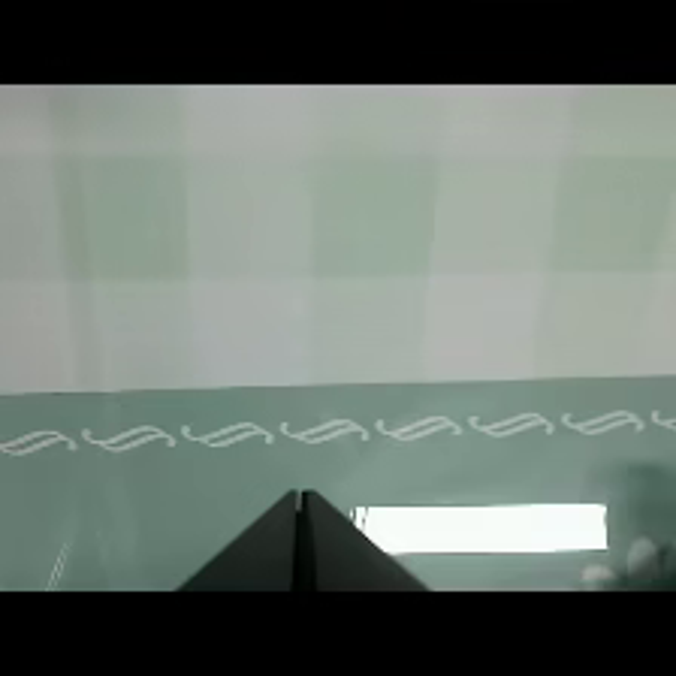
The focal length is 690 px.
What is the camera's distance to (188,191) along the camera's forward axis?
0.752 ft

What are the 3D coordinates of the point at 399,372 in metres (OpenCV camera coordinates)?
(0.040, -0.001, 0.263)

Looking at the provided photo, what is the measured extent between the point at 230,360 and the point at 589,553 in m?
0.18

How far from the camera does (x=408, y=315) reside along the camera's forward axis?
25.4 cm

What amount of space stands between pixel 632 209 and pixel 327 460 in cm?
14.4

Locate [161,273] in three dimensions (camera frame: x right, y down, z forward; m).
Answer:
(-0.046, -0.036, 0.239)

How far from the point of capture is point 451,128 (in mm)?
228

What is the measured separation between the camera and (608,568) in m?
0.31

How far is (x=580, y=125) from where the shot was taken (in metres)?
0.23

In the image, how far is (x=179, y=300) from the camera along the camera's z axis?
244 mm

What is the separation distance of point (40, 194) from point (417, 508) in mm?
187

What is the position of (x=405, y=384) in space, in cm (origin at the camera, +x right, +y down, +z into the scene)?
(4.3, 0.4, 26.6)

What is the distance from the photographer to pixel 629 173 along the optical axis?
0.24m

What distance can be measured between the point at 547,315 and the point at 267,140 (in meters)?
0.12

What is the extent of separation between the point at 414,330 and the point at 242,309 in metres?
0.06

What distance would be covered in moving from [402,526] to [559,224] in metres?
0.14

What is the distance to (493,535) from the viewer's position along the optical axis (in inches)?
11.75

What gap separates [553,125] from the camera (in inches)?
9.16
